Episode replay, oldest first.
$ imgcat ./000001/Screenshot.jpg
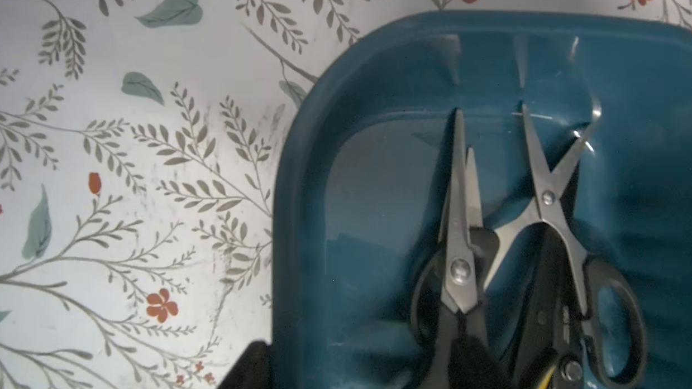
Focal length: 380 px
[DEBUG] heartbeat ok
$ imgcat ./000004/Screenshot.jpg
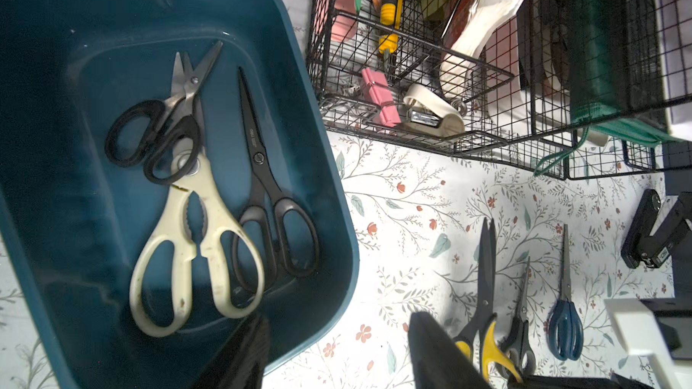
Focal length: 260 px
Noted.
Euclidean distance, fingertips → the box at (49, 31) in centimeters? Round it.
24cm

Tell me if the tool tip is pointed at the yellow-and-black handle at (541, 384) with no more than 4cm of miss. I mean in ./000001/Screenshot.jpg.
no

